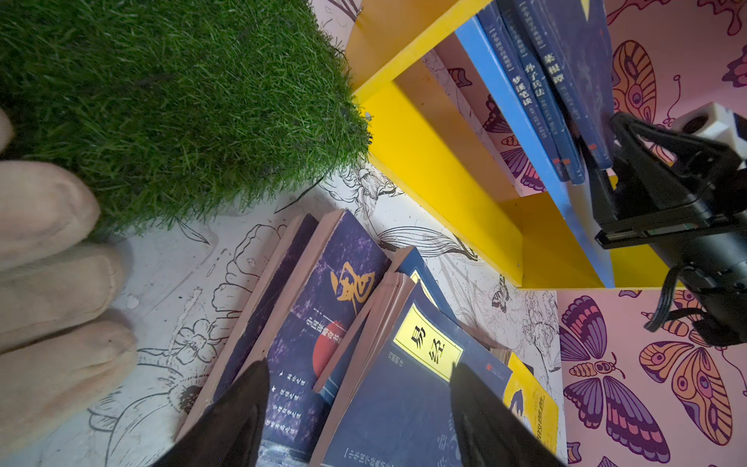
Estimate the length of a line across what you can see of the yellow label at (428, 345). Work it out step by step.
True span ≈ 3.2 cm
Opposite edges: (416, 359), (440, 332)
Span in pixels = sqrt((440 - 416)^2 + (359 - 332)^2) = 36 px
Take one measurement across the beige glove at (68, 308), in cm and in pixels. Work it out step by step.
True span ≈ 10.1 cm
Opposite edges: (68, 172), (68, 417)
Span in pixels = 417 - 172 = 245 px
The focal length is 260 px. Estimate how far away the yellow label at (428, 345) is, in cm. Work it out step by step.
Depth = focal length * true span / span in pixels = 260 * 3.2 / 36 = 23.1 cm
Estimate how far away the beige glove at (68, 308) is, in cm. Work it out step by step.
Depth = focal length * true span / span in pixels = 260 * 10.1 / 245 = 10.7 cm
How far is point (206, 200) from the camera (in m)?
0.15
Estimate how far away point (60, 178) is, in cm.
10.4
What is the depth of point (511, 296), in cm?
50.2
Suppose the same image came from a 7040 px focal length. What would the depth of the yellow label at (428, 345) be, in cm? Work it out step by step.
Depth = focal length * true span / span in pixels = 7040 * 3.2 / 36 = 625.8 cm
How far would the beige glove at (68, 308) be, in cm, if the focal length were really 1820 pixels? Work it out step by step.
Depth = focal length * true span / span in pixels = 1820 * 10.1 / 245 = 75.0 cm
